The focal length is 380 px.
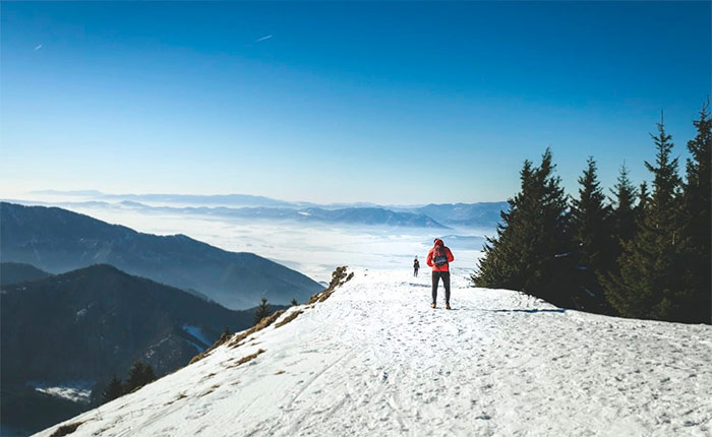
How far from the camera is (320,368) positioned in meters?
10.2

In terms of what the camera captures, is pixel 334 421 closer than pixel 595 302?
Yes

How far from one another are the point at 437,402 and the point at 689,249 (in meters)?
18.4

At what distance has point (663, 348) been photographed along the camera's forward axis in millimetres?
9688

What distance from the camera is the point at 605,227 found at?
29625 millimetres

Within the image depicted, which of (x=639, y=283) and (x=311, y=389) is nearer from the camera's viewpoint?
(x=311, y=389)

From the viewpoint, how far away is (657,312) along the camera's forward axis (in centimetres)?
1892

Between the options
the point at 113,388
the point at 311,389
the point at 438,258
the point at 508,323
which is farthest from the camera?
the point at 113,388

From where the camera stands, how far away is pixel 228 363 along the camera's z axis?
14023mm

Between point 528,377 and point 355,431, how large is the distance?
4.02 metres

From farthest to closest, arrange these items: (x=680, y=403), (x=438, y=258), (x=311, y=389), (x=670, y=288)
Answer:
(x=670, y=288) > (x=438, y=258) > (x=311, y=389) > (x=680, y=403)

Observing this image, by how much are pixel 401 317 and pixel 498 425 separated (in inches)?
363

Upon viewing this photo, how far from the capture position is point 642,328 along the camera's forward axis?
1184 cm

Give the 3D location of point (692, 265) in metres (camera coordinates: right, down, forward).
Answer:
(16.52, 2.32, 18.84)

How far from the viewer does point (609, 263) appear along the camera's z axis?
28.4 m

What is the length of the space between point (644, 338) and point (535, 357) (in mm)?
3773

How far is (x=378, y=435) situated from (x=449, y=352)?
175 inches

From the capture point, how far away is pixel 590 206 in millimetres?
30031

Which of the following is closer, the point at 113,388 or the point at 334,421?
the point at 334,421

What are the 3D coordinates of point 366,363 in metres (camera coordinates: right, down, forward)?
(0.28, 3.82, 10.10)

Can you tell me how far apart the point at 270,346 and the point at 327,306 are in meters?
7.35

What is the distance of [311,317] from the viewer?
62.2 ft

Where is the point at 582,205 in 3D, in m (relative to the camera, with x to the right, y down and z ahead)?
(18.00, -1.01, 30.50)
